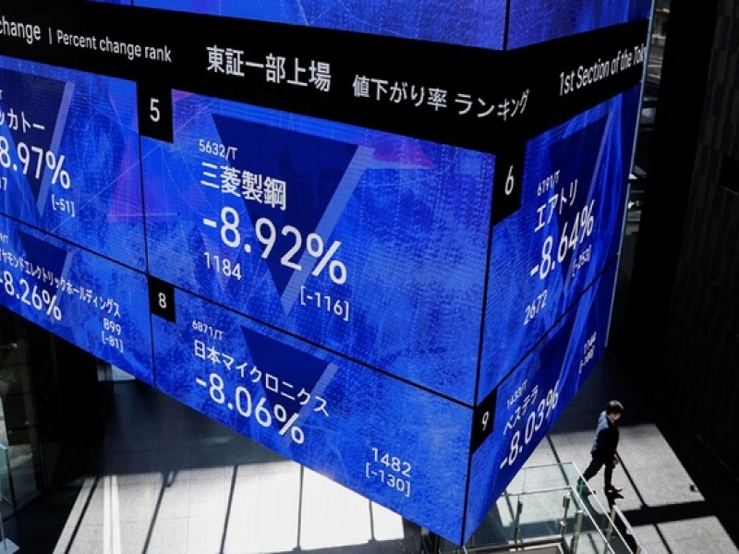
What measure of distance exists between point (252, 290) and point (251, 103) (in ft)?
3.14

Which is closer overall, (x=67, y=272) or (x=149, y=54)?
(x=149, y=54)

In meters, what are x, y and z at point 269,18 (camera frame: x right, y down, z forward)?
(-0.45, -1.16, 3.74)

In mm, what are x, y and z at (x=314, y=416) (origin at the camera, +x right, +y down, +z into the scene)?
(-284, 724, 4314)

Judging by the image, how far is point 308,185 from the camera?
12.6 feet

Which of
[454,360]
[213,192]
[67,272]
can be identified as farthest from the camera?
[67,272]

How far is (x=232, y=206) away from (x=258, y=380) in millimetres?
974

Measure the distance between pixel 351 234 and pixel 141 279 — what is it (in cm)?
175

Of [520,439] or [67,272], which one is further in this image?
[67,272]

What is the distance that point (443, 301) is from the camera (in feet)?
11.4

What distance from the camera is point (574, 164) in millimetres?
4162

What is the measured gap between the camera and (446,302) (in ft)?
11.4

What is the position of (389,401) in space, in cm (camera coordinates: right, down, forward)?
(9, 58, 392)

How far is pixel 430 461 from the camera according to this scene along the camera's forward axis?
3.88 meters

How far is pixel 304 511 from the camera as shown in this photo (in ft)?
36.9

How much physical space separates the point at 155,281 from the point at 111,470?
815 centimetres

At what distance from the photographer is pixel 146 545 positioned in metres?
10.5

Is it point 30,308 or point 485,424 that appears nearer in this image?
point 485,424

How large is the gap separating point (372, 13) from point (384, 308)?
1.26m

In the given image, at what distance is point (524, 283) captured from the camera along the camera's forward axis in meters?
3.73

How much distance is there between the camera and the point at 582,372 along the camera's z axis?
5.47 meters

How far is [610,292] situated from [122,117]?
3.27 meters

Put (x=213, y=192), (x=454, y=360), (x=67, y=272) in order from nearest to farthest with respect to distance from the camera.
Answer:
(x=454, y=360) < (x=213, y=192) < (x=67, y=272)
